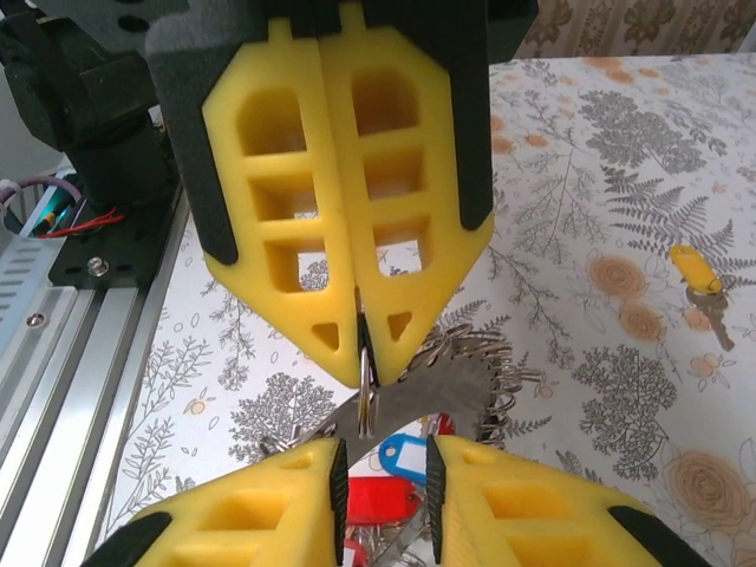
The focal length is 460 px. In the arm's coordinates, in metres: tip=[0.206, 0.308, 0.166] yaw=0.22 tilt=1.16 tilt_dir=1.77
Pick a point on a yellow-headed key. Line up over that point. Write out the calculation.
Yellow-headed key: pixel (697, 272)
Where the gripper would land: below the image
Gap right in the image ≈ 0.232 m
Gap up in the image ≈ 0.185 m
Image right, in the arm's axes = (cos(yaw), sin(yaw)) = (cos(0.22), sin(0.22)) = (0.976, 0.218)
Image up, in the arm's axes = (-sin(yaw), cos(yaw)) = (-0.218, 0.976)
Move = gap right * image right + gap up * image up = 0.232 * (0.976, 0.218) + 0.185 * (-0.218, 0.976) = (0.186, 0.231) m
Target = tip + move = (0.206, 0.308) + (0.186, 0.231) = (0.392, 0.539) m
Length of the move = sqrt(0.186^2 + 0.231^2) = 0.297 m
Already lined up (within 0.02 m)? 0.297 >= 0.02, so no
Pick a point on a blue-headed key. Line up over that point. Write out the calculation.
Blue-headed key: pixel (396, 453)
Where the gripper would land: below the image
Gap right in the image ≈ 0.011 m
Gap up in the image ≈ 0.059 m
Image right, in the arm's axes = (cos(yaw), sin(yaw)) = (cos(0.22), sin(0.22)) = (0.976, 0.218)
Image up, in the arm's axes = (-sin(yaw), cos(yaw)) = (-0.218, 0.976)
Move = gap right * image right + gap up * image up = 0.011 * (0.976, 0.218) + 0.059 * (-0.218, 0.976) = (-0.002, 0.060) m
Target = tip + move = (0.206, 0.308) + (-0.002, 0.060) = (0.204, 0.368) m
Length of the move = sqrt((-0.002)^2 + 0.060^2) = 0.060 m
Already lined up (within 0.02 m)? 0.060 >= 0.02, so no
